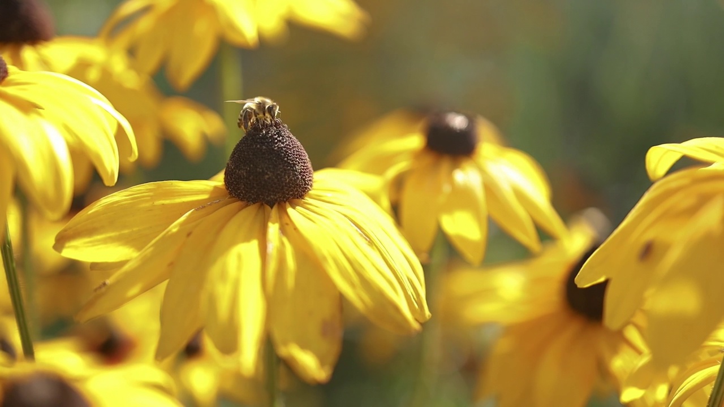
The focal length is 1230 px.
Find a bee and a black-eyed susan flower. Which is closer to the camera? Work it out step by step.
Bee: at (257, 112), depth ≈ 28.6 cm
Black-eyed susan flower: at (255, 256), depth ≈ 25.9 cm
Depths: 25.9 < 28.6
Answer: black-eyed susan flower
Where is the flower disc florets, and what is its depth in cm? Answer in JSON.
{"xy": [268, 166], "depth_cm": 27.8}
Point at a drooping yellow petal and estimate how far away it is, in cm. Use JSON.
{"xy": [305, 311], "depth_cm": 25.0}
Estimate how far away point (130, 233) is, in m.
0.273
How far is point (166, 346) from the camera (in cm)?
24.8
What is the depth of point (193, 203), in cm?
28.0
